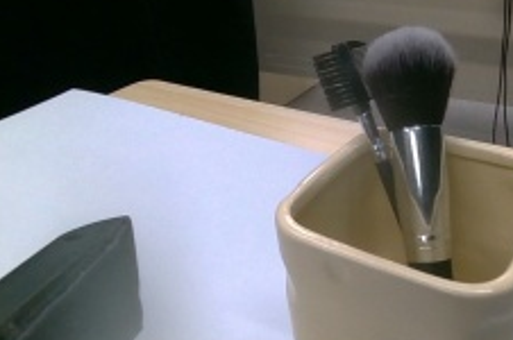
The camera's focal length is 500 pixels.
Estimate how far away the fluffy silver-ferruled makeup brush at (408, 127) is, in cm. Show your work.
Actual size ≈ 8.4 cm
Endpoints: (408, 28), (408, 255)
Apparent size = 255 − 28 = 227 px
Depth = focal length × actual size ÷ apparent size = 500 × 8.4 ÷ 227 = 18.5 cm
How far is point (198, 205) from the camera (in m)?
0.365
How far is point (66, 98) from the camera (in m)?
0.569
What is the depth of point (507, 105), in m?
1.431
